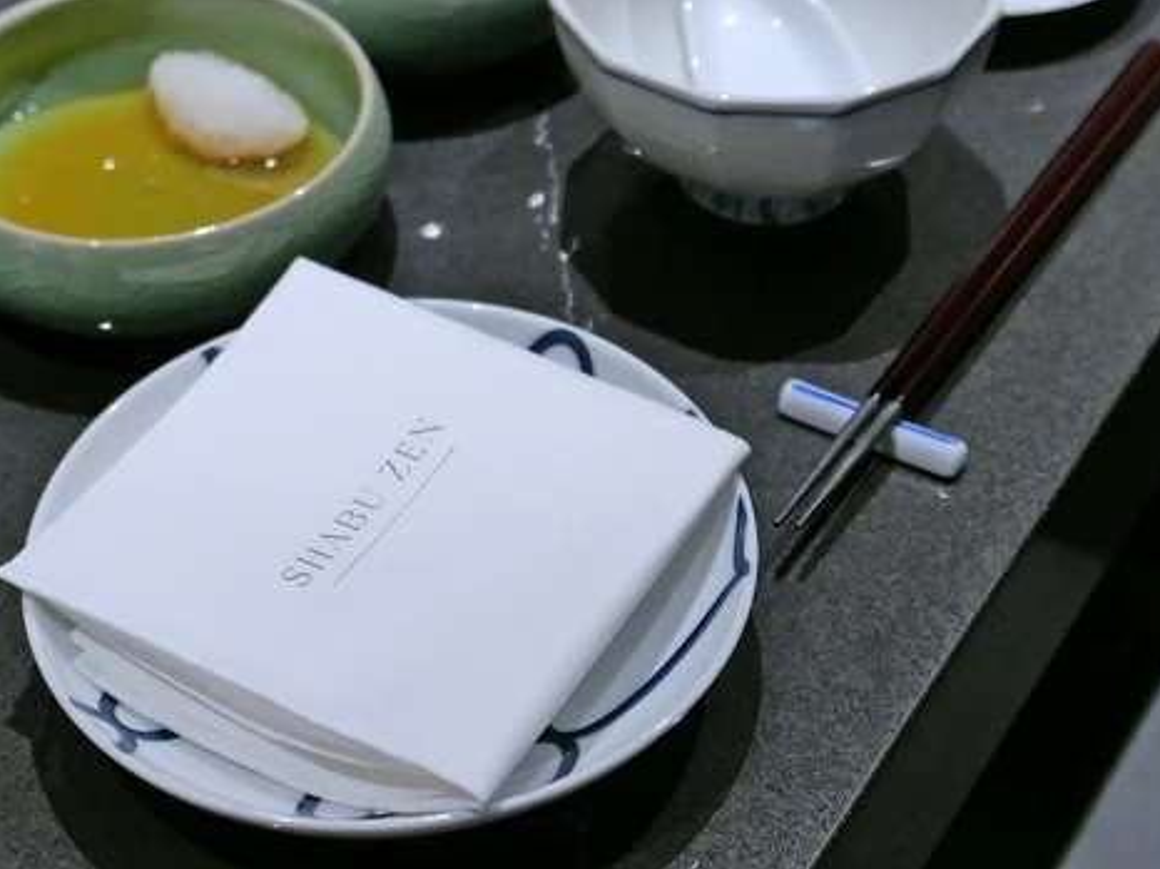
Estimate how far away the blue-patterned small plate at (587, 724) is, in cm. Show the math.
Endpoints: (23, 599), (755, 595)
Real size ≈ 16.0 cm
Size in the image = √((755 - 23)² + (599 - 595)²) = 732 px
Focal length ≈ 2070 px
Depth = focal length × real size / size in the image = 2070 × 16.0 / 732 = 45.2 cm
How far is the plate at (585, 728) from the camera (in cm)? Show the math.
Endpoints: (21, 600), (753, 595)
Real size ≈ 16.0 cm
Size in the image = √((753 - 21)² + (600 - 595)²) = 732 px
Depth = focal length × real size / size in the image = 2070 × 16.0 / 732 = 45.2 cm
